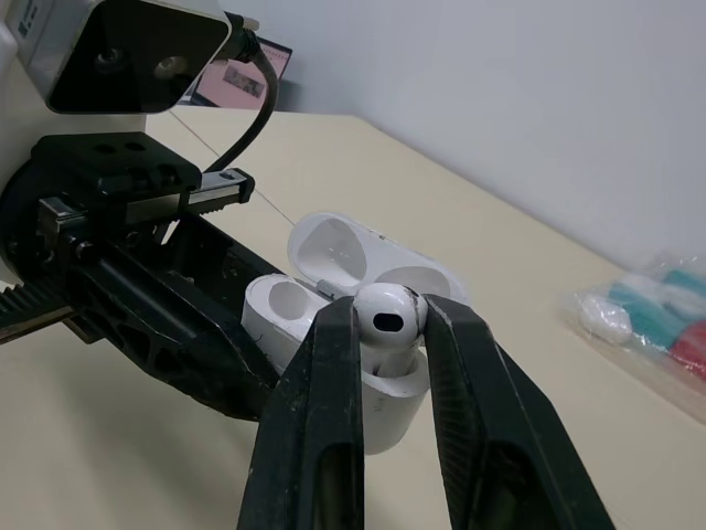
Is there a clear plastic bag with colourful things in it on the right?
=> Yes, there is.
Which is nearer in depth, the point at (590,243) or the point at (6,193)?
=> The point at (6,193).
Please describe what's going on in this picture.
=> Black gripper fingers hold a white earbud at its charging case, which another black robot gripper is holding above a cream tabletop.
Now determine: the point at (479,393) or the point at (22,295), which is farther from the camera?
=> The point at (22,295).
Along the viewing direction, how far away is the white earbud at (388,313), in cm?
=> 9.4cm.
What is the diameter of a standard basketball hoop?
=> 18 inches, about 46 cm
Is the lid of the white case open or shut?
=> The lid is open.
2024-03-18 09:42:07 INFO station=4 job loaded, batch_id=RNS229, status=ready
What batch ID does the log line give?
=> RNS229
